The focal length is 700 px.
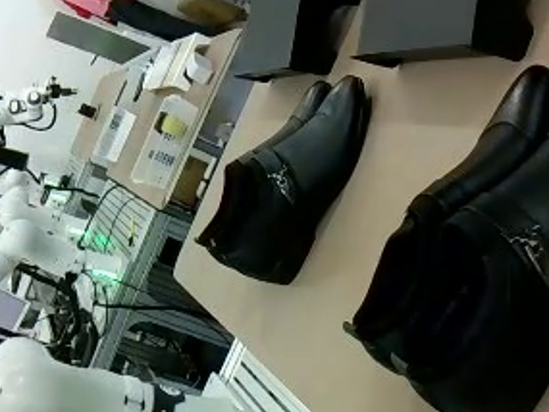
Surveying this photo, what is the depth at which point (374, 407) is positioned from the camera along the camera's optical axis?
23.74 inches

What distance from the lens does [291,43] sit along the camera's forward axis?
959mm

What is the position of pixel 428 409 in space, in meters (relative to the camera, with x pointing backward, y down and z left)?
(-0.542, 0.164, -0.127)

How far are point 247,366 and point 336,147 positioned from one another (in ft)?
1.628

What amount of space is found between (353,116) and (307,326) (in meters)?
0.252

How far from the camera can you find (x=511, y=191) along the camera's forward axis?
44.9 cm

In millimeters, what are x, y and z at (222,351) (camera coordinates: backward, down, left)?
(-2379, 503, 180)

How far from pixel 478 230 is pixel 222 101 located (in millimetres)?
1750

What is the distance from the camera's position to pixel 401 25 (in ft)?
2.301

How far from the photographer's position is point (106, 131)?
283.8 centimetres

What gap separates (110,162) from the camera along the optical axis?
2569mm

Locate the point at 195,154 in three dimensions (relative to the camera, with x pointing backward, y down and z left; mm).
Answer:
(-2102, -156, 238)

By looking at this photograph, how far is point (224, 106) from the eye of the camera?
2138mm

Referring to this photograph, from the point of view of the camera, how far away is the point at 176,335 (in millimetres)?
2347

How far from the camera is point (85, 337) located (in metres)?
2.145

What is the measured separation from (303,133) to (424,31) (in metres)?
0.226
